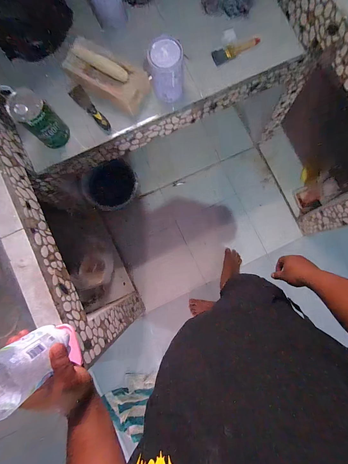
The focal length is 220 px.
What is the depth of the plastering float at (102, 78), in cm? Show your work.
Edges: (67, 51), (145, 98)
Actual span ≈ 28.9 cm
Span in the image = √((145 − 67)² + (98 − 51)²) = 91 px
Depth = focal length × actual span ÷ span in the image = 220 × 28.9 ÷ 91 = 69.9 cm
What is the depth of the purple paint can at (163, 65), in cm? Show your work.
Edges: (165, 36), (165, 102)
Actual span ≈ 20.2 cm
Span in the image = 102 − 36 = 66 px
Depth = focal length × actual span ÷ span in the image = 220 × 20.2 ÷ 66 = 67.3 cm
